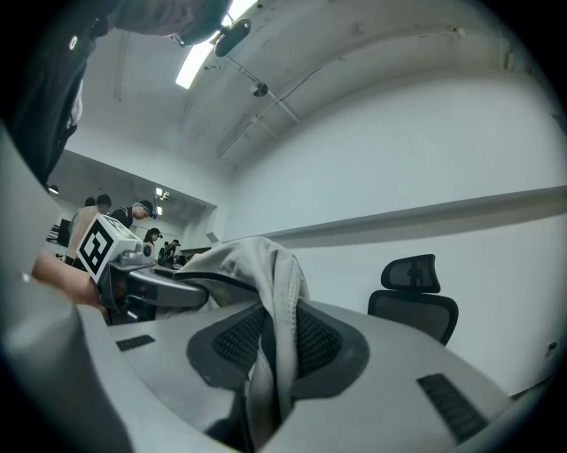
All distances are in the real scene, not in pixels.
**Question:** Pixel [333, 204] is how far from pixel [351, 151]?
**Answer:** About 0.50 metres.

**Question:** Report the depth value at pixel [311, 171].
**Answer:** About 1.20 metres.

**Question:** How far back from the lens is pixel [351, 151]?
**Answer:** About 0.96 metres.

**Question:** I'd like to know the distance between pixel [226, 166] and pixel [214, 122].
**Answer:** About 0.89 metres.

